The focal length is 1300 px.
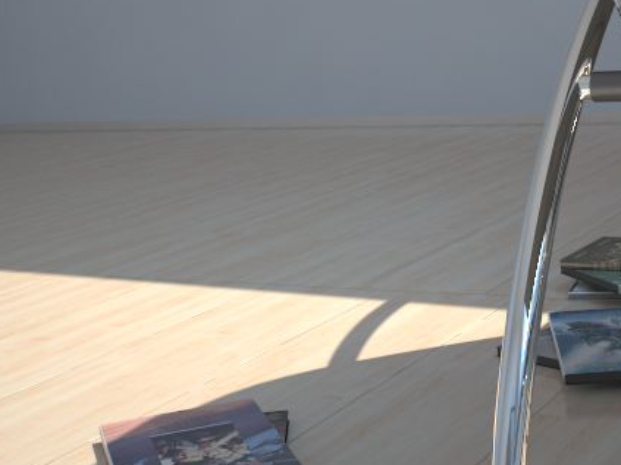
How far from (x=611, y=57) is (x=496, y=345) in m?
2.68

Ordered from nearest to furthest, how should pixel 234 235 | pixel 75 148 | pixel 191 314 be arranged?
pixel 191 314, pixel 234 235, pixel 75 148

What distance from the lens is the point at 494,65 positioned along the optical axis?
4610 millimetres

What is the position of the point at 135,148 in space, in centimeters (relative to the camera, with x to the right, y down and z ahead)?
(-63, -31, 485)

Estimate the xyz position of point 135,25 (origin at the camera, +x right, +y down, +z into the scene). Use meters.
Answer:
(-0.72, -0.86, 5.43)

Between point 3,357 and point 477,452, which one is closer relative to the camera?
point 477,452

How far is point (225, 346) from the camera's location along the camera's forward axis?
6.73 ft

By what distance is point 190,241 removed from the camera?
116 inches

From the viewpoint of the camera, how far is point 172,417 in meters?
1.65

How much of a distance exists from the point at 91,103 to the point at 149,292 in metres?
3.28

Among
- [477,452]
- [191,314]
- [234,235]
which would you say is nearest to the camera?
[477,452]

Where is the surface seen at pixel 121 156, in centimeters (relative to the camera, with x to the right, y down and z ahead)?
(-66, -27, 466)

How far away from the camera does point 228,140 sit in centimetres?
489

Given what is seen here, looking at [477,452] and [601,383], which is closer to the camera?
[477,452]

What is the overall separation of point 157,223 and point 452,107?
1809 millimetres

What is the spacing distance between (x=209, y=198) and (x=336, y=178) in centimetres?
39

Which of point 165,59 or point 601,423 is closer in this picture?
point 601,423

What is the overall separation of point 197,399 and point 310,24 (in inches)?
132

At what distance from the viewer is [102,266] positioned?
276 centimetres

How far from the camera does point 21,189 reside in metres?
4.02

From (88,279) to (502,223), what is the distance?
0.88 m

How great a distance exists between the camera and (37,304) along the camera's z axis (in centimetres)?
247

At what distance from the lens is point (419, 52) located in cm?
476
